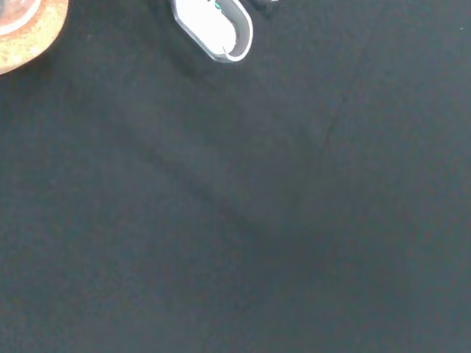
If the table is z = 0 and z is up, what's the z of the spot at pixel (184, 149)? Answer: around 0.0 inches
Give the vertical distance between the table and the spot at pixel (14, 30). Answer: around 1.1 inches
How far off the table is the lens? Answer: around 11.0 inches
